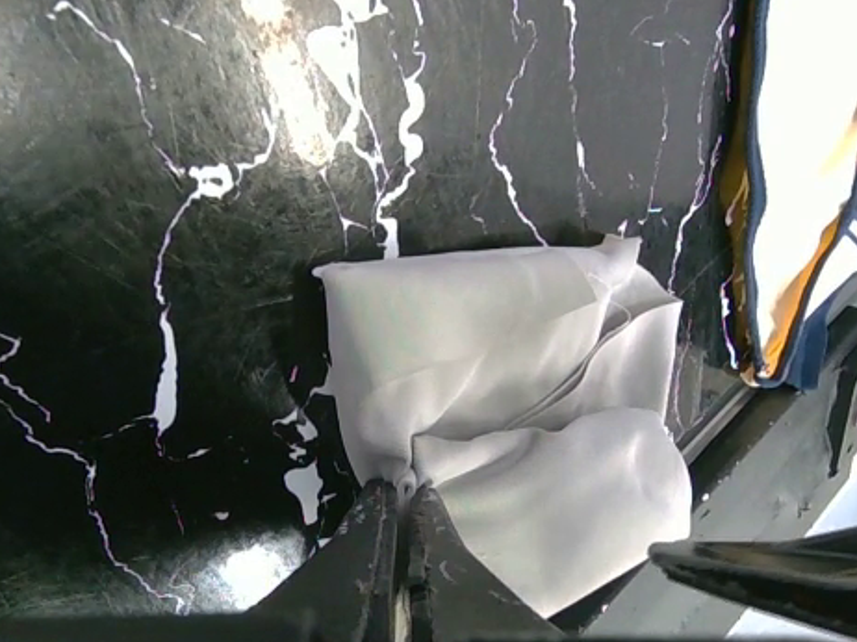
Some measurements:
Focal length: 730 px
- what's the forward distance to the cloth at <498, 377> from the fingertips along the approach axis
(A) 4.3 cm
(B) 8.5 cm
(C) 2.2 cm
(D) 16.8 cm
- (C)
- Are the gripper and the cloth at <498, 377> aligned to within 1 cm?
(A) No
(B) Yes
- (A)
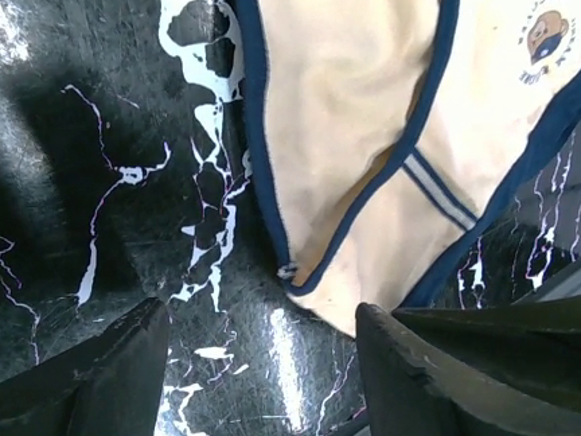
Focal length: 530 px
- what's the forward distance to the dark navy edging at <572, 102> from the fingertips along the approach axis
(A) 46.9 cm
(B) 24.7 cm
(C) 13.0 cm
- (C)
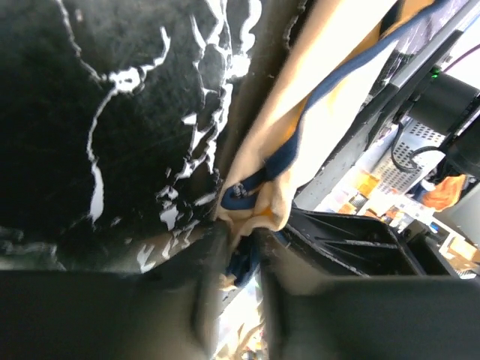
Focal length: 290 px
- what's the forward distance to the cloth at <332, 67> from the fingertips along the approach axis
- 2.2 cm.
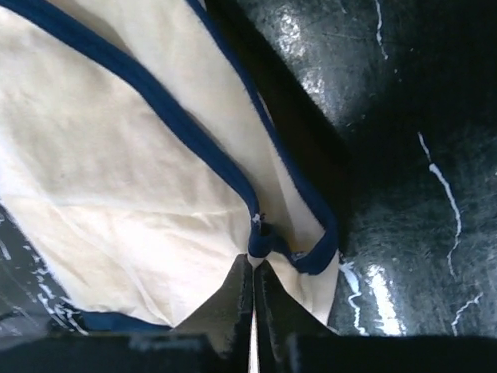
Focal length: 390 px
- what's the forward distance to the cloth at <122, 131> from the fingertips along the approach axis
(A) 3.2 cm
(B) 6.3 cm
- (A)
